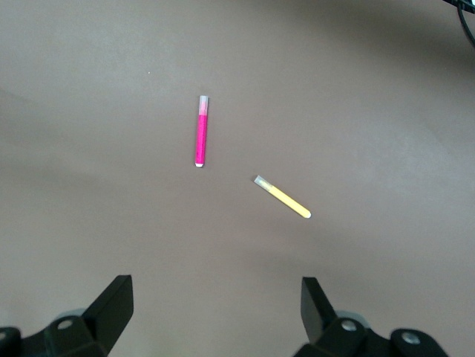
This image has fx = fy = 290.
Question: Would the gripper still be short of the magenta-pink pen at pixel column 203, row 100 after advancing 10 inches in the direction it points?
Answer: yes

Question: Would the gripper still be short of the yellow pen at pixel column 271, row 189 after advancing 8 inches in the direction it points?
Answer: yes

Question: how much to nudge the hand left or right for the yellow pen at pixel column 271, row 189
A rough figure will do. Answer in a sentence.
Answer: The TCP must translate sideways to align with the yellow pen at pixel column 271, row 189, by 8 centimeters to the right.

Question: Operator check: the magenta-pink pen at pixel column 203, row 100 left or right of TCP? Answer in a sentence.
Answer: With the gripper as reference, the magenta-pink pen at pixel column 203, row 100 sits to the left.

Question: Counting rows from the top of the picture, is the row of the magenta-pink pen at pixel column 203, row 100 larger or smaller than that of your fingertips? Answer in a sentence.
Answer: The row number is smaller for the magenta-pink pen at pixel column 203, row 100.

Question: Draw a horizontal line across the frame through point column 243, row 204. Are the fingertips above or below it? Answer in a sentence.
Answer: In the frame, the fingertips are below point column 243, row 204.

